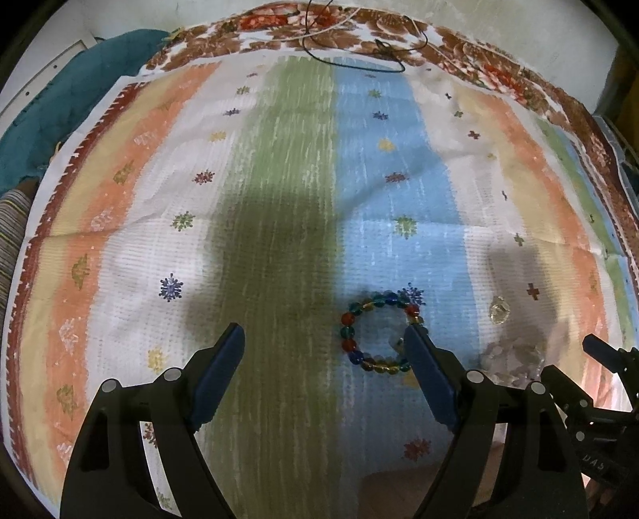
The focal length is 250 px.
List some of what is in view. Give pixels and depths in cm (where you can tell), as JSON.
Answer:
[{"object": "teal cushion", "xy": [52, 132]}, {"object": "striped cloth", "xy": [280, 200], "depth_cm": 20.4}, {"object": "multicoloured bead bracelet", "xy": [369, 333]}, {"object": "black cord", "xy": [382, 70]}]

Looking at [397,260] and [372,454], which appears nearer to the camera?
[372,454]

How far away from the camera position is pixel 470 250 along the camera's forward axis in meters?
0.19

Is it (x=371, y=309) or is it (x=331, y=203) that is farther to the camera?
(x=331, y=203)

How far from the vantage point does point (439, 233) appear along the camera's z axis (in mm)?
195

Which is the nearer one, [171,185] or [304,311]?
[304,311]

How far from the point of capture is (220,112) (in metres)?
0.26

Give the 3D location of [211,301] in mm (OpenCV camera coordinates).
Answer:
(-81, 28, 163)

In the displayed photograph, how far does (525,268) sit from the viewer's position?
188mm

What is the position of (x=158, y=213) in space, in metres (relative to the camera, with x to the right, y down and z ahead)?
(-0.155, -0.046, 0.189)

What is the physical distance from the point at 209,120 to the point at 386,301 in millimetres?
291

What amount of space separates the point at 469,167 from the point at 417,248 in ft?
0.45

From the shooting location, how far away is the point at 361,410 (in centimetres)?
14.1

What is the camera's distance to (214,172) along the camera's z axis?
0.21 meters

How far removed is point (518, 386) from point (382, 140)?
28.4 centimetres

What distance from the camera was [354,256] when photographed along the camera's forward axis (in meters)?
0.18

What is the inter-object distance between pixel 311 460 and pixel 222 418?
6.4 cm

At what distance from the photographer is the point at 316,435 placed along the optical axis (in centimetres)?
13.0
